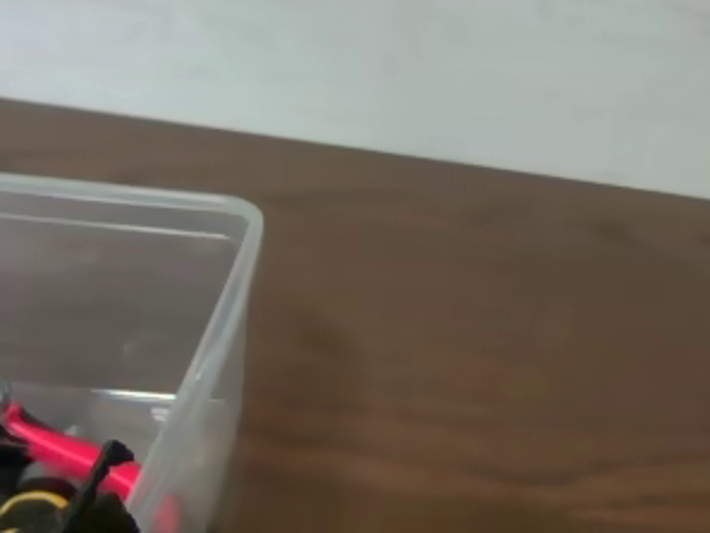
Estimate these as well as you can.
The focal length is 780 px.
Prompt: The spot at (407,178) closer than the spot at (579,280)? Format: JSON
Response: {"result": false}

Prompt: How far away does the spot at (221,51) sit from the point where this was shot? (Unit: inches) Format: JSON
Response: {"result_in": 23.6}

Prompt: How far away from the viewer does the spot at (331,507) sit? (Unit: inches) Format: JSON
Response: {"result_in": 12.5}

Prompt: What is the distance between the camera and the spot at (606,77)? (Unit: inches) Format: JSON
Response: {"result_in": 21.6}

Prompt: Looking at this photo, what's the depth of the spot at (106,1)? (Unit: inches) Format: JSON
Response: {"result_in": 23.5}

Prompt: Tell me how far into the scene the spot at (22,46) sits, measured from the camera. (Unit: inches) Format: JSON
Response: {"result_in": 24.8}

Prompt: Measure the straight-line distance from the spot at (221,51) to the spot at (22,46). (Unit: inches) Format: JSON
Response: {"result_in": 5.9}

